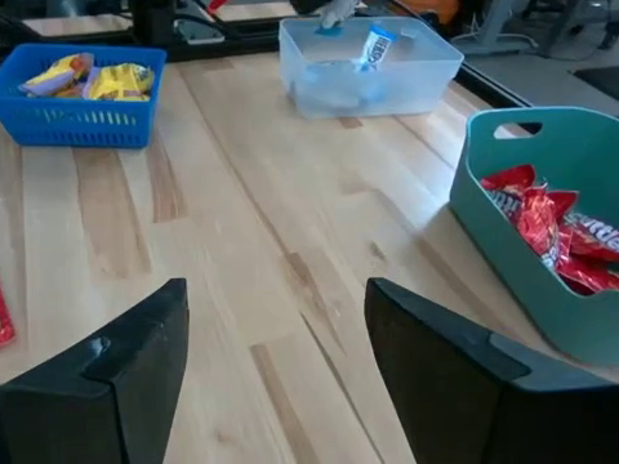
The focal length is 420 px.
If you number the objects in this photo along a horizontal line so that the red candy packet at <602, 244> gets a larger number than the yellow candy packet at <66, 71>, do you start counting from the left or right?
left

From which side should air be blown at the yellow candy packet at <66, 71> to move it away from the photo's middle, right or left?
right

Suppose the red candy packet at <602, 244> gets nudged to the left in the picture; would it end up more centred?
yes

